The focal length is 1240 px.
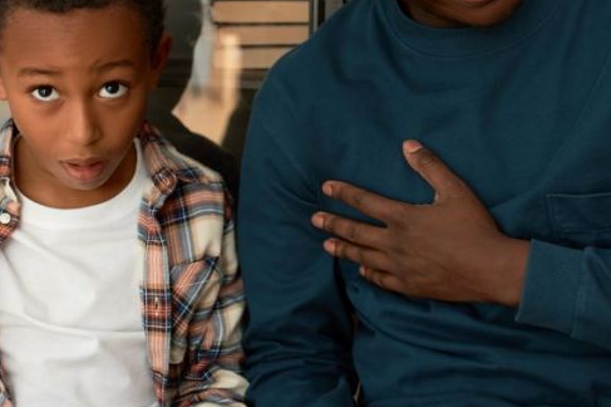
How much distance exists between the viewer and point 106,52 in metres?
1.36

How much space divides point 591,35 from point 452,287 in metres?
0.28

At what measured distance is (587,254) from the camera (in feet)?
3.59

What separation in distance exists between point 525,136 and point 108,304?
1.82 ft

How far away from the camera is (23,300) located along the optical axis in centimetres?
146

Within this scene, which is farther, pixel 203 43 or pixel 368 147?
pixel 203 43

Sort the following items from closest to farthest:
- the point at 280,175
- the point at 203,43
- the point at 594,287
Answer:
the point at 594,287 < the point at 280,175 < the point at 203,43

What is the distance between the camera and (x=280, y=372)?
4.40ft

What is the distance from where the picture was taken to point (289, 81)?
1340 millimetres

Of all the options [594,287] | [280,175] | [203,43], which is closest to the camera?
[594,287]

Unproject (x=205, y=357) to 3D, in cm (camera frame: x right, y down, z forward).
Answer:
(-12, 18, 151)

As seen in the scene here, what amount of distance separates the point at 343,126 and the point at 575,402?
0.36 meters

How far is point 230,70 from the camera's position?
77.5 inches

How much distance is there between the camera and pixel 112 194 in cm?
149

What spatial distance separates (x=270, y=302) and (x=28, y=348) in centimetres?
31

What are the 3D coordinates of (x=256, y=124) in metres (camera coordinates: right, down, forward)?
(-0.05, -0.09, 1.37)

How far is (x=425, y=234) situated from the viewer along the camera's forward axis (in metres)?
1.17

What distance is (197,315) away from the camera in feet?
4.91

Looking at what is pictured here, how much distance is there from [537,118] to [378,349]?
29 cm

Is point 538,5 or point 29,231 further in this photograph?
point 29,231

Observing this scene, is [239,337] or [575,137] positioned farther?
[239,337]

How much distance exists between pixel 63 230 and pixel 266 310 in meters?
0.28

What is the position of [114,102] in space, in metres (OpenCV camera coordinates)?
(-0.21, -0.11, 1.39)
